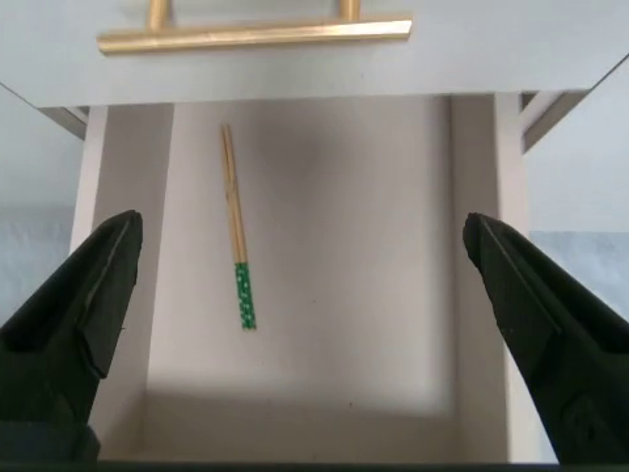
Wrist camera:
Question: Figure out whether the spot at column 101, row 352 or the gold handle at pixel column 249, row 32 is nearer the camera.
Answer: spot at column 101, row 352

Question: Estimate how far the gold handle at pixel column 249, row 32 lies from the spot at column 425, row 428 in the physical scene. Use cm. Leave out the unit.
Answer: 38.0

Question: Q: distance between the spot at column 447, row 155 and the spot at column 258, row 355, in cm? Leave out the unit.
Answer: 29.0

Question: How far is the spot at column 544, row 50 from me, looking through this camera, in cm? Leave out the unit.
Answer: 26.5

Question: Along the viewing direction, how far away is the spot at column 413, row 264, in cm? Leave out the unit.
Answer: 44.9

